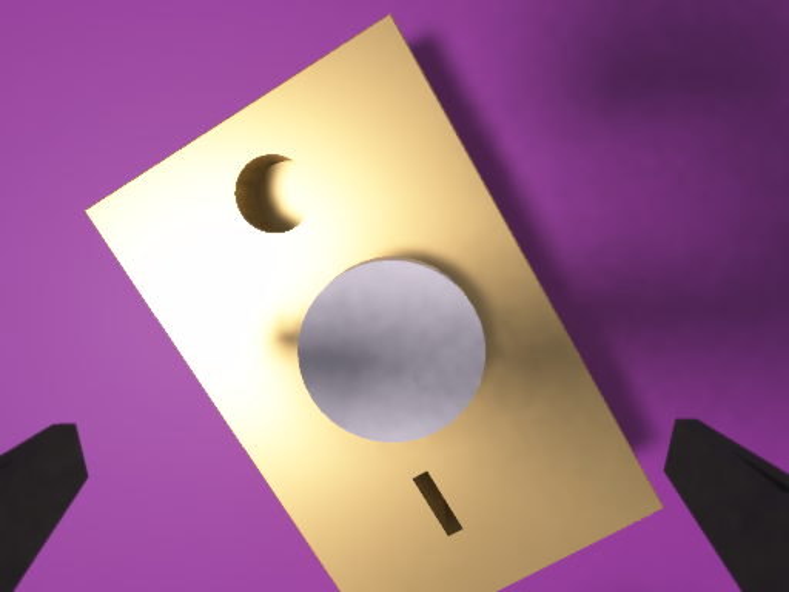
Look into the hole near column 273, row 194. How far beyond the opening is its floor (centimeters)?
2 cm
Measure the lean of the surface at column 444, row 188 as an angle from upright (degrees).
90 deg
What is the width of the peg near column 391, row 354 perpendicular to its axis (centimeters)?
4 cm
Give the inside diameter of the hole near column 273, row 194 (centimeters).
2 cm
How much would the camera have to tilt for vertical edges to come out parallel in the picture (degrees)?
81 deg
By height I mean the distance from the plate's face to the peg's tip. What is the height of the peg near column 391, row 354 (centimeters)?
1 cm
